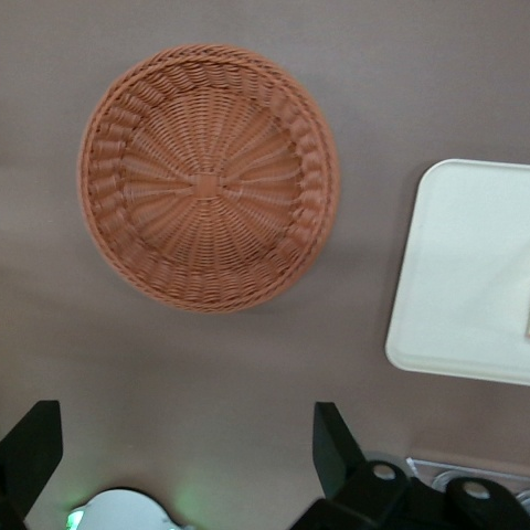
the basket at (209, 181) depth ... 51 centimeters
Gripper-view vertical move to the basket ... up
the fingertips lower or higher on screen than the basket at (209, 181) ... lower
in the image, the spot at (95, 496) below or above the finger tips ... below
